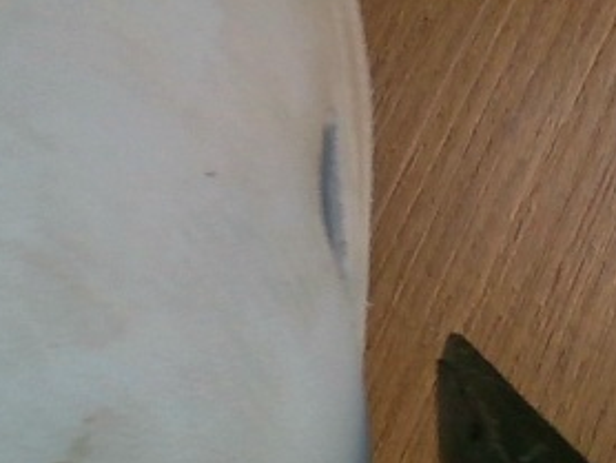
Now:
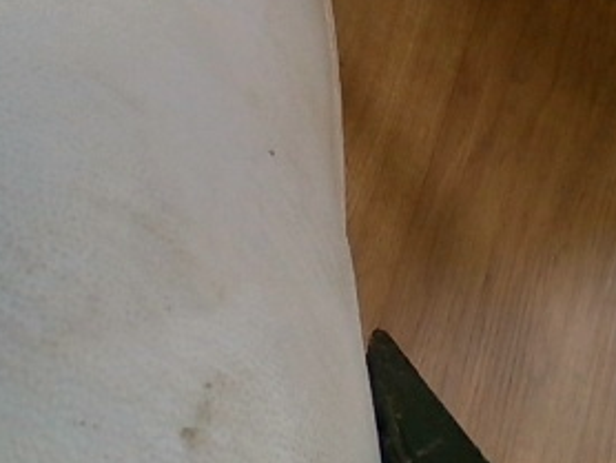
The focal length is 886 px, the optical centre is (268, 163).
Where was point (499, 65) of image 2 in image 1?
out of view
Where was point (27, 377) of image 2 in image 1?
moved
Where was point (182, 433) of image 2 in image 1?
moved
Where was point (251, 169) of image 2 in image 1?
moved
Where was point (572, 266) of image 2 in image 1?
out of view
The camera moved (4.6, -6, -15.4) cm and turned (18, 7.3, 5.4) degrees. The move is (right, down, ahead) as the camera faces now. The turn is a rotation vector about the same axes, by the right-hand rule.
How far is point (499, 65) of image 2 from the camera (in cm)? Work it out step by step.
Match in image 1: out of view, so can't triangulate
Depth ≈ 51.8 cm
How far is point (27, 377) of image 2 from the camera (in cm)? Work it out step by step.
Match in image 1: it moved, so can't triangulate
Depth ≈ 5.5 cm
